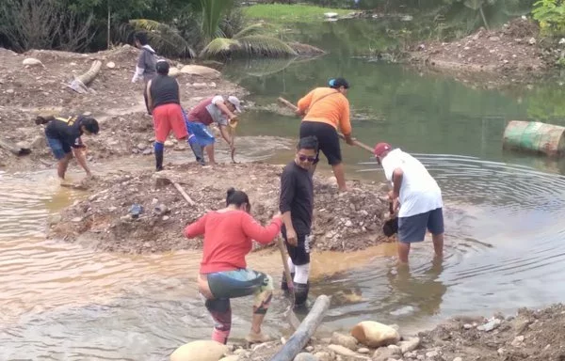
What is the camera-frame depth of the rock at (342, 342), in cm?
597.7
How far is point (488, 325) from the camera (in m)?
6.217
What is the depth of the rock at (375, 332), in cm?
592.6
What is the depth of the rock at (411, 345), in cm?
574.2
